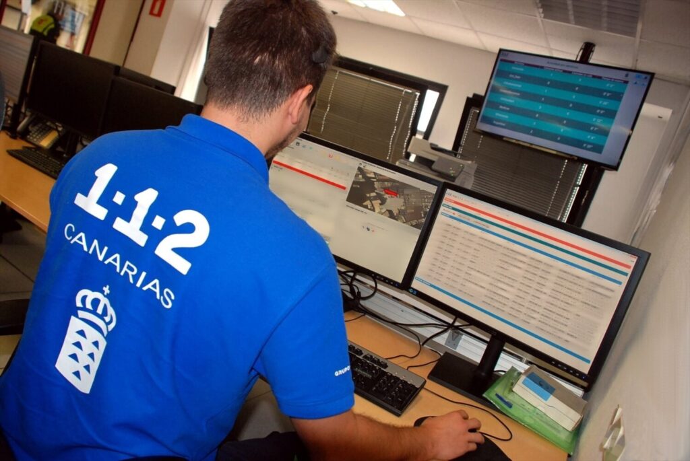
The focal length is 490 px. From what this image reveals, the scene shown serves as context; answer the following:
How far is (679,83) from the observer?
438 cm

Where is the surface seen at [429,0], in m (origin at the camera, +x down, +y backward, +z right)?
(-2.01, -4.27, 0.74)

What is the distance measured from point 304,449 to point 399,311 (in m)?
0.64

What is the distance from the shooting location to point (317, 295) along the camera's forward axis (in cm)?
68

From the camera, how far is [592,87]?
2.80 meters

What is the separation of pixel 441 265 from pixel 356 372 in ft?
1.34

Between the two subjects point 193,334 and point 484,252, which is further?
point 484,252

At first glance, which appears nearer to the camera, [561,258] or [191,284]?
[191,284]

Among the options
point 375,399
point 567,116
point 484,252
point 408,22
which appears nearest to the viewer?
point 375,399

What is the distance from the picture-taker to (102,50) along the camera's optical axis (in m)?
5.10

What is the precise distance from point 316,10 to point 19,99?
2103 mm

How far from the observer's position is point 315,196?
1.57 meters

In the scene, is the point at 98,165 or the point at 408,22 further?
the point at 408,22

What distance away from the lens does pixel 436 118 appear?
554 cm

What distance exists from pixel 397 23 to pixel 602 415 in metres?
5.26

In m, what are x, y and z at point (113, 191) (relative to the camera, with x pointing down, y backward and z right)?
(-0.06, -0.72, -0.34)

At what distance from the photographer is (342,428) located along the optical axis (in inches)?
29.6

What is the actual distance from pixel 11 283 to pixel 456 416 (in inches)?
76.8

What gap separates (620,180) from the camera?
466cm

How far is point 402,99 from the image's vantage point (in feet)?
13.1

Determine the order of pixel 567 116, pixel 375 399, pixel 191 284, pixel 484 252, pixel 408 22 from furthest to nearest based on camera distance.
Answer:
1. pixel 408 22
2. pixel 567 116
3. pixel 484 252
4. pixel 375 399
5. pixel 191 284

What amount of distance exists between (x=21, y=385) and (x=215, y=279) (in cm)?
38

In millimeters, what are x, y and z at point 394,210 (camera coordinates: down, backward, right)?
(-59, -1434, 145)
